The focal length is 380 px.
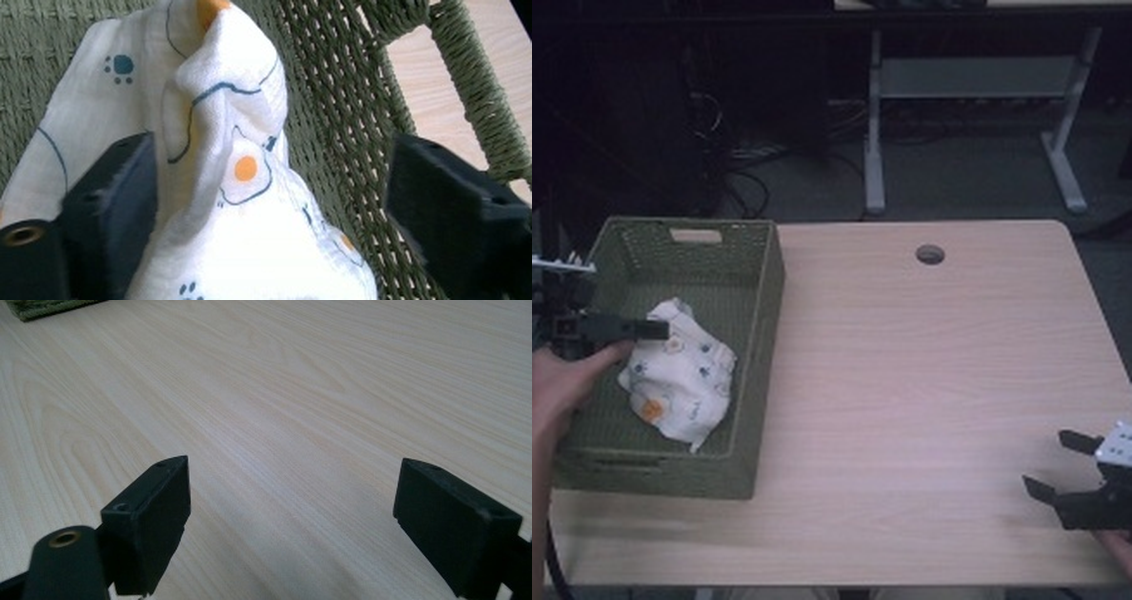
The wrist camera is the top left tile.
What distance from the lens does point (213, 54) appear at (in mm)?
114

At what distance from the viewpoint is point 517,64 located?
535 mm

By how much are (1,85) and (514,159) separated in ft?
0.790

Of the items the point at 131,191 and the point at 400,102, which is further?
the point at 400,102

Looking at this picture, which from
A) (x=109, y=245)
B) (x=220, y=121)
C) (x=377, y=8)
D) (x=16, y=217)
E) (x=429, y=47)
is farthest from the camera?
(x=429, y=47)

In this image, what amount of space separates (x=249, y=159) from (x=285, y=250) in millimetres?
43

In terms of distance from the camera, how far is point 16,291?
0.168ft

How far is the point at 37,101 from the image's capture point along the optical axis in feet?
0.571

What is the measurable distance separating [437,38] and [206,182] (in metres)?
0.144

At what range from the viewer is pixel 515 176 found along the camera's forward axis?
17.9 centimetres

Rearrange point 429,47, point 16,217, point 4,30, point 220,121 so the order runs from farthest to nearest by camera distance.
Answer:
1. point 429,47
2. point 4,30
3. point 16,217
4. point 220,121

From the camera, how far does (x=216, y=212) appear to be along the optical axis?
136 mm

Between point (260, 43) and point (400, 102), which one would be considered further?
point (400, 102)

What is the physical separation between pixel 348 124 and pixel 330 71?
3.8 centimetres

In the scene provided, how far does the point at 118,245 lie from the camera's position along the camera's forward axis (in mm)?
72

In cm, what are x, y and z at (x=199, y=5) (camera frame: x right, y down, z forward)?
(-2.3, -5.0, 12.8)

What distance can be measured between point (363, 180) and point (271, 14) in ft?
0.458

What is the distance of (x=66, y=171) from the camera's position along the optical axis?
16.5 cm

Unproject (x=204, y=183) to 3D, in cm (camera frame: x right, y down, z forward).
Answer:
(-2.0, 1.1, 12.1)

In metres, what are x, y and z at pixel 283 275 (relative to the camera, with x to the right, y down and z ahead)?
(0.007, 0.051, 0.157)

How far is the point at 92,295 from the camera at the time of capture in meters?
0.069

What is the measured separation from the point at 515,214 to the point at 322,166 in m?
0.192

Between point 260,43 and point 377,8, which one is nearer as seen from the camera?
point 260,43
